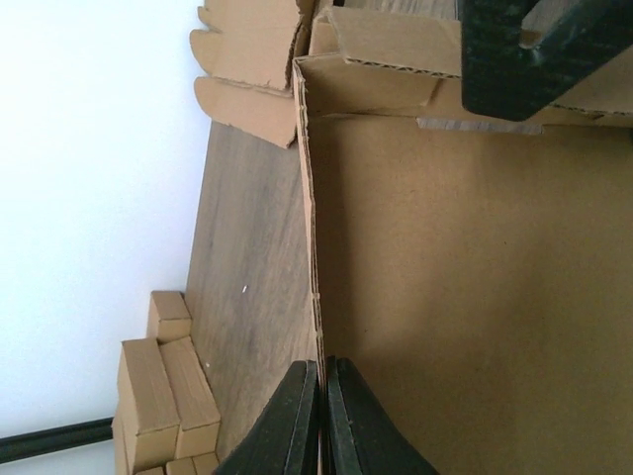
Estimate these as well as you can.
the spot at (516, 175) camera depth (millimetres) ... 116
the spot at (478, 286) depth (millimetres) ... 112
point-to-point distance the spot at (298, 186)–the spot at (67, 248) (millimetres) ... 436
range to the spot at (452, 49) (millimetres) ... 92
